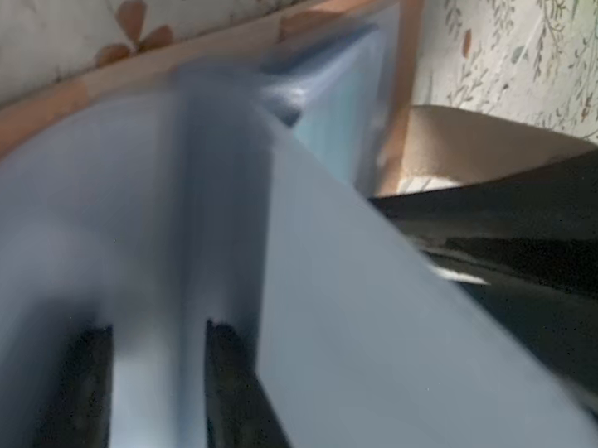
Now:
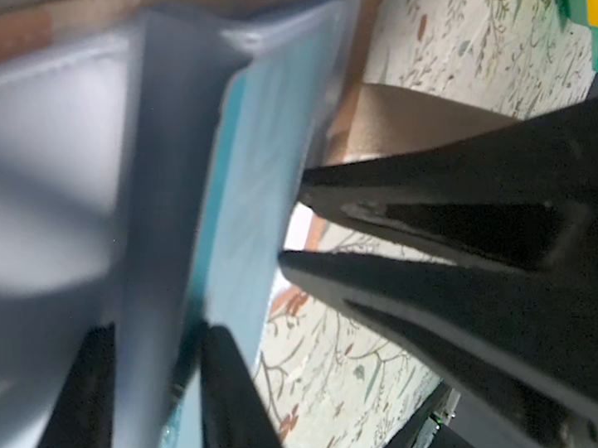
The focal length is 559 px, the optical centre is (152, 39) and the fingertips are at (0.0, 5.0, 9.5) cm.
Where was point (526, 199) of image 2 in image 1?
[596, 235]
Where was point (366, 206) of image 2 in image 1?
[424, 237]
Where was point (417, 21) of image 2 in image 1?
[461, 37]
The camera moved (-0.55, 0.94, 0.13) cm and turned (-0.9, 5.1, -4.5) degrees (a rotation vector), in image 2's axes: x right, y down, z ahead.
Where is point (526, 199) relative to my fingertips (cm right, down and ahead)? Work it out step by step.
Same point in image 1: (596, 235)
Lens distortion: small
Corrected for the turn = (596, 235) rotated by (0.9, -5.1, 4.5) degrees = (503, 244)
Shift in y = 244 − 199 = 45 px
Pixels from centre = 244 − 39 = 205 px
Depth = (focal length × move down − pixels from centre × move ahead) / shift = (559 × 0.94 − 205 × 0.13) / 45 = (525.46 − 26.65) / 45 = 498.81 / 45 = 11.1 cm
Right of the camera ≈ 7.4 cm
Down from the camera ≈ 3.0 cm
Offset = (right, down, depth) − fingertips = (7.4, 3.0, 11.1) − (0.0, 5.0, 9.5) = (7.4, -2.0, 1.6) cm
Between the fingers? no
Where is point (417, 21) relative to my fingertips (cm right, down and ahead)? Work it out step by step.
Same point in image 1: (461, 37)
Lens distortion: small
Corrected for the turn = (461, 37) rotated by (0.9, -5.1, 4.5) degrees = (399, 50)
Shift in y = 50 − 21 = 29 px
Pixels from centre = 50 − 39 = 11 px
Depth = (focal length × move down − pixels from centre × move ahead) / shift = (559 × 0.94 − 11 × 0.13) / 29 = (525.46 − 1.43) / 29 = 524.03 / 29 = 18.1 cm
Right of the camera = (x − centre x) × depth / focal length = (417 − 152) × 18.1 / 559 = 8.6 cm
Down from the camera = (y − centre y) × depth / focal length = (21 − 39) × 18.1 / 559 = -0.6 cm
Offset = (right, down, depth) − fingertips = (8.6, -0.6, 18.1) − (0.0, 5.0, 9.5) = (8.6, -5.6, 8.6) cm
Between the fingers? no
